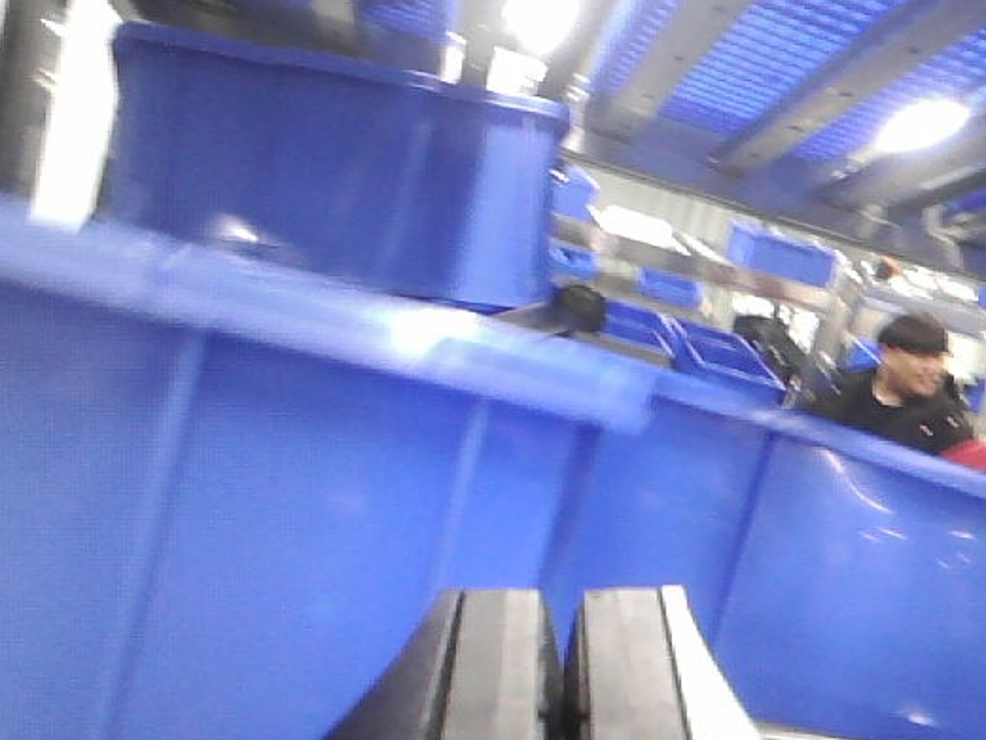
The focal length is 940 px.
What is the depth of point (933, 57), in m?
0.71
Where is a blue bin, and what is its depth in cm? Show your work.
Position in the image: (404, 182)
Opposite edges: (117, 123), (547, 212)
Apparent size = √((547 - 117)² + (212 - 123)²) = 439 px
Real size ≈ 36.4 cm
Distance from the camera = focal length × real size / apparent size = 940 × 36.4 / 439 = 77.9 cm
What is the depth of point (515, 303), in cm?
76.5
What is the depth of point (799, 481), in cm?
54.2
